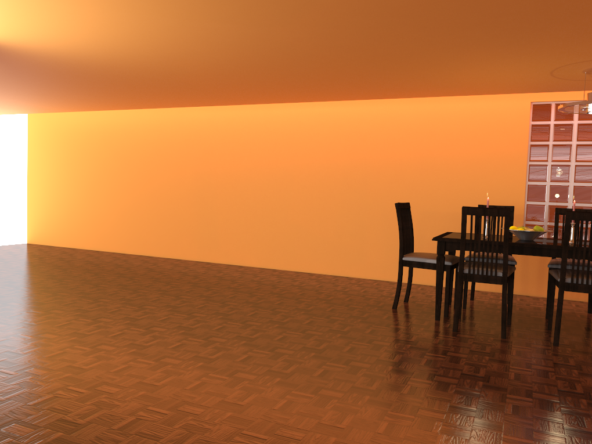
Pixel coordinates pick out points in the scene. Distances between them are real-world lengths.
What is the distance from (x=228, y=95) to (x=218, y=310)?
2103 mm

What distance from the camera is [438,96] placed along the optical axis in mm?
4427

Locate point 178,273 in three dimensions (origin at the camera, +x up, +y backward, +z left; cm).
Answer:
(-51, -512, 117)

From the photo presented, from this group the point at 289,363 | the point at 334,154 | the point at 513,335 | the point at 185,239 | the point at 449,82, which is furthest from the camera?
the point at 185,239

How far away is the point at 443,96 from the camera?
439 cm

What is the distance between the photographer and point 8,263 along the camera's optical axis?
5.39 meters

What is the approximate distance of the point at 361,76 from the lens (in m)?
3.77

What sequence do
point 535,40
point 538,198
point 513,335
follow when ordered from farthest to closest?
1. point 538,198
2. point 513,335
3. point 535,40

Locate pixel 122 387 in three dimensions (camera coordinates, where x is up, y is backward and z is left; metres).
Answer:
(-0.70, -2.18, 0.74)

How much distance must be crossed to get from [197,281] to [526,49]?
127 inches

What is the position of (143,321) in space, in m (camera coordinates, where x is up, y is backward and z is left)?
(-0.63, -3.27, 0.97)

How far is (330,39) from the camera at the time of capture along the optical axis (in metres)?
2.88

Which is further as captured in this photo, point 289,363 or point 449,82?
point 449,82

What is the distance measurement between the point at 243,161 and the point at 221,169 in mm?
301

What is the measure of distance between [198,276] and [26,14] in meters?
2.86

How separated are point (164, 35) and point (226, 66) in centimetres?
74

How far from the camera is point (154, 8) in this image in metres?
2.49

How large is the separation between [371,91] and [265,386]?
2843 millimetres

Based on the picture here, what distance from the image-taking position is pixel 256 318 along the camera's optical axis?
3428 mm

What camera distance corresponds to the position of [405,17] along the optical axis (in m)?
2.48

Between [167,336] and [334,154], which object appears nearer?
[167,336]

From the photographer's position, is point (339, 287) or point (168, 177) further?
point (168, 177)

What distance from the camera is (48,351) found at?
2.62 m
